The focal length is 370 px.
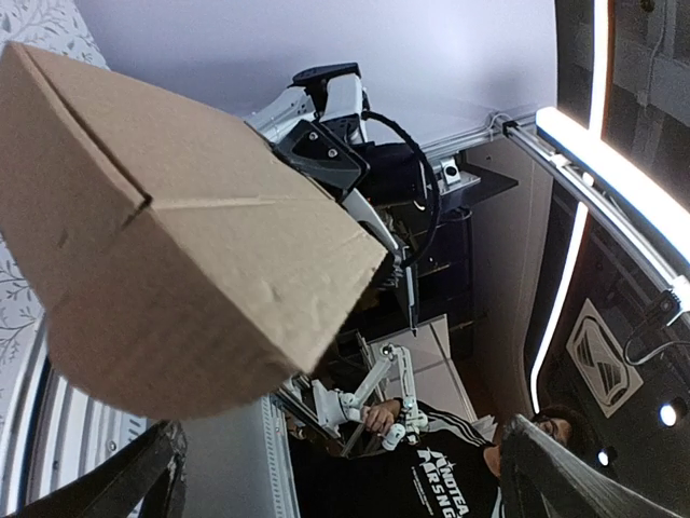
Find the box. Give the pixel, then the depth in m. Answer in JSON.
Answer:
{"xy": [163, 248], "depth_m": 0.057}

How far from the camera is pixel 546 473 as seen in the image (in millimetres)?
67

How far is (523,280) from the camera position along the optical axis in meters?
3.513

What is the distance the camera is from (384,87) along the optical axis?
71.6 cm

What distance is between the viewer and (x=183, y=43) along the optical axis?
56.4 centimetres

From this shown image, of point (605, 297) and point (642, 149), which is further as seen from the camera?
point (605, 297)

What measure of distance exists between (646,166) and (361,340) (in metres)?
2.893

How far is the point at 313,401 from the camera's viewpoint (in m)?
1.003

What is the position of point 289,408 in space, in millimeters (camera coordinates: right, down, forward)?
(-127, 378, 840)

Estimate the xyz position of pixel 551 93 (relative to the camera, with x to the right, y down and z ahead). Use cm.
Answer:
(54.3, -41.4, 78.5)

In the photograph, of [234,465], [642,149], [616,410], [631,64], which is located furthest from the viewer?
[616,410]

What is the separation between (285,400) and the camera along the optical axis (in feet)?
2.685

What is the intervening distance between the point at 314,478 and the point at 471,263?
3719 mm

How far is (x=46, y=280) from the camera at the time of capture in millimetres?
61

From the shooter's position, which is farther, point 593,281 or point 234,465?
point 593,281

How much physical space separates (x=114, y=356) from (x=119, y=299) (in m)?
0.012

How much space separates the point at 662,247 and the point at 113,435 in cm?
75.5

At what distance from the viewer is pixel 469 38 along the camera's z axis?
0.666 m
